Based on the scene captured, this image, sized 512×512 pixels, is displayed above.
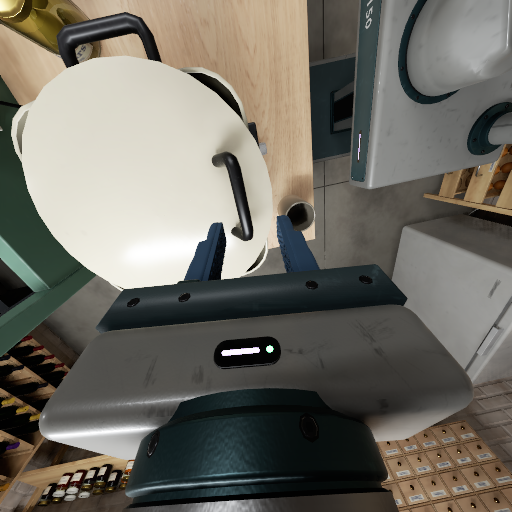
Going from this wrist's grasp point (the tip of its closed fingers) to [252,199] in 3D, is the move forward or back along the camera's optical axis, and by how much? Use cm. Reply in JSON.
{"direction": "forward", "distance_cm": 11.1}

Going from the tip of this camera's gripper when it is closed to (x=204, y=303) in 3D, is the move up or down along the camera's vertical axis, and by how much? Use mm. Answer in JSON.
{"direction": "down", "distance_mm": 42}

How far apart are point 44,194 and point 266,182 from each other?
11.80 inches

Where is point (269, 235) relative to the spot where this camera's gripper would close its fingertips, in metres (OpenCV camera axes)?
(0.051, -0.046, 0.463)

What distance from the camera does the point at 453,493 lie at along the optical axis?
94.0 cm

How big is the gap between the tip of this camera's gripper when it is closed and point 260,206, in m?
0.131

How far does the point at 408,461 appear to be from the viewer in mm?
1062

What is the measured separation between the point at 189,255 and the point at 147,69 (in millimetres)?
225

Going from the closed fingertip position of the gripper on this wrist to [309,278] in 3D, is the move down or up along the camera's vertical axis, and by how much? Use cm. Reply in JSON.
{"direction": "down", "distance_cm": 3.3}

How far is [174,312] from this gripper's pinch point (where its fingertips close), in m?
0.107

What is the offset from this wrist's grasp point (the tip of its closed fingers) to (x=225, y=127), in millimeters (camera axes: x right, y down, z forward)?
(-34, -138, 69)

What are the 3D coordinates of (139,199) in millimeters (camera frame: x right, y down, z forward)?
(-157, -76, 247)

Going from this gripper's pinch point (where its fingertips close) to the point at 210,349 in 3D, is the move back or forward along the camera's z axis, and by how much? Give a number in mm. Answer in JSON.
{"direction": "back", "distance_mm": 108}

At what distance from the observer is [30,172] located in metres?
0.235

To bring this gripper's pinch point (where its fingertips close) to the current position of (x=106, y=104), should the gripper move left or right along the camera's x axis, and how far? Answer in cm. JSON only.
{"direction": "left", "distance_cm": 16.3}

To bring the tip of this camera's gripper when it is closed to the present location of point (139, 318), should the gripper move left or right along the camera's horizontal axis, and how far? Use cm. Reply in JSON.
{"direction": "left", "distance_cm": 3.8}

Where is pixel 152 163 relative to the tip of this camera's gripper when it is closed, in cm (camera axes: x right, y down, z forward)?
(-12.5, -9.2, 6.9)

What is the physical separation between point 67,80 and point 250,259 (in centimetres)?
30.5

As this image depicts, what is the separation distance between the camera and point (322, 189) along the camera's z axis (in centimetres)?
138.1

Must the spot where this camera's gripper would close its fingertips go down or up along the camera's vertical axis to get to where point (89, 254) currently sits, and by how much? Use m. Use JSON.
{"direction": "down", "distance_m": 0.021}
